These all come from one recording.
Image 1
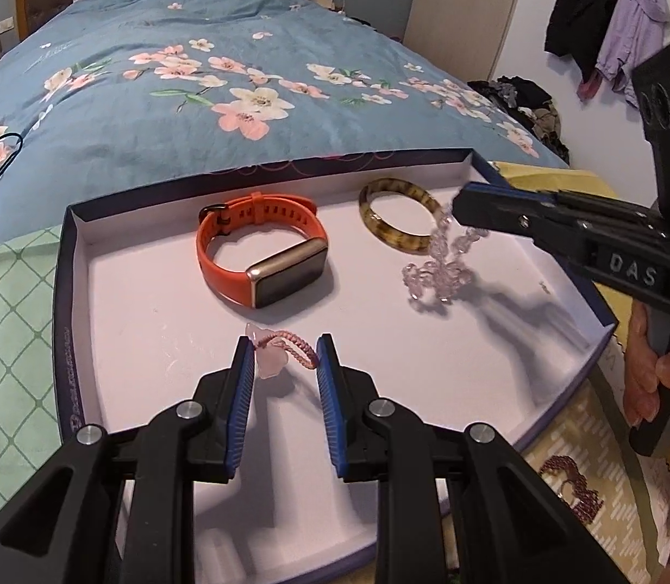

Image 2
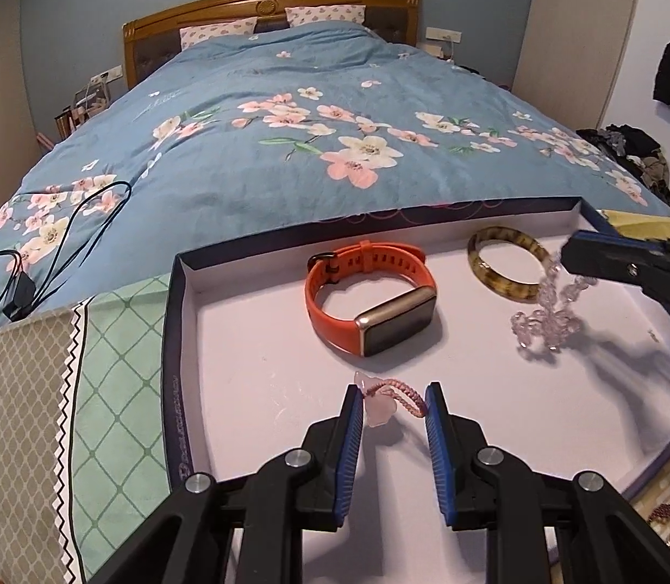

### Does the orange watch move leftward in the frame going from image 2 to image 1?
yes

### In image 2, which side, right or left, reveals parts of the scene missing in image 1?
left

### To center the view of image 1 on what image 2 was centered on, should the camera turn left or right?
left

